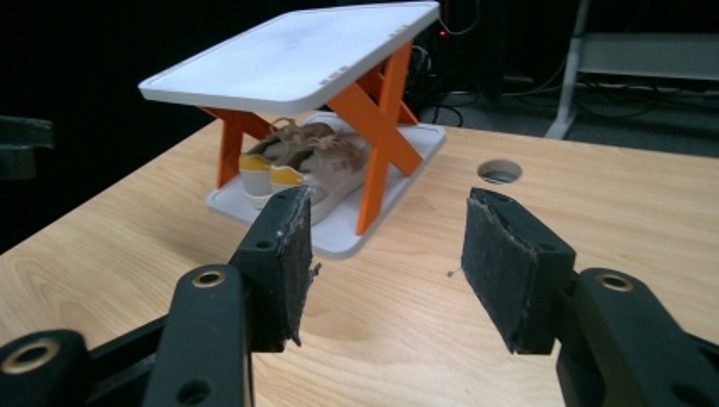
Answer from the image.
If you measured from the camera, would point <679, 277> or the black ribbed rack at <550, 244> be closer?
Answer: This photo doesn't show any black ribbed rack.
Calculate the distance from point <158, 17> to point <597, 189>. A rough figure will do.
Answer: 1058 mm.
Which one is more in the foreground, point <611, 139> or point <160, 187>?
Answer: Point <160, 187>.
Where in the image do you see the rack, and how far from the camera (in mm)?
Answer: <297, 55>, 367 mm
